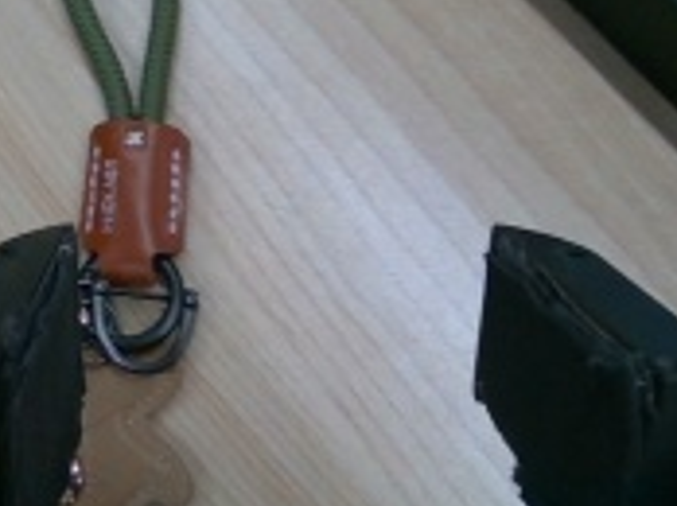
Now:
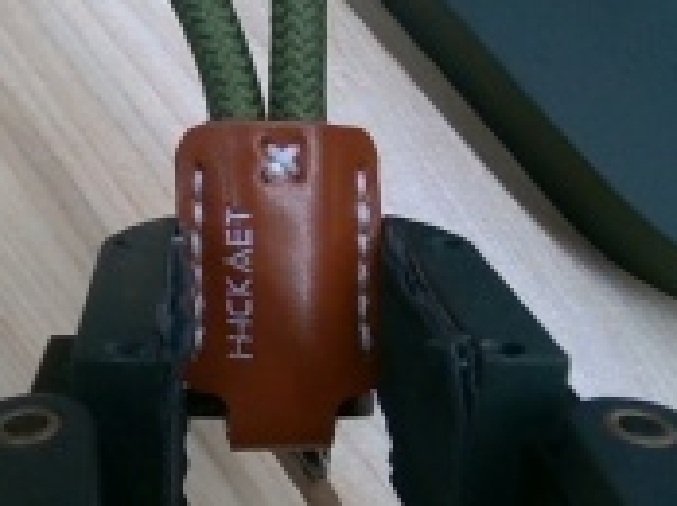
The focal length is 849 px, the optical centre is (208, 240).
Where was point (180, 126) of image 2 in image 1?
[312, 85]
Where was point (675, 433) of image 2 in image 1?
on the gripper
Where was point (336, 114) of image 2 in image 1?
[479, 69]
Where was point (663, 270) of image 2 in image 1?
out of view
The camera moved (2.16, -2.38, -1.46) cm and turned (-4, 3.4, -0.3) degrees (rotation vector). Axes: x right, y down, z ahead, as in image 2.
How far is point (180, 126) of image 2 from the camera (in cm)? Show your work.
In image 1: (312, 85)
Lens distortion: small
With the camera's turn undone = (312, 85) rotated by (4, -3.4, 0.3) degrees = (263, 24)
Disparity in y = 24 - 126 = -102 px
Pixels from centre = 24 - 240 = -216 px
Depth = (focal length * move down - pixels from centre * move ahead) / disparity = (849 * (-2.38) - (-216) * (-1.46)) / (-102) = (-2020.62 - 315.36) / (-102) = -2335.98 / (-102) = 22.9 cm
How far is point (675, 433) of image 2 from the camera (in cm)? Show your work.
In image 1: it moves with the camera, so can't triangulate
Depth by eye ~ 6.9 cm
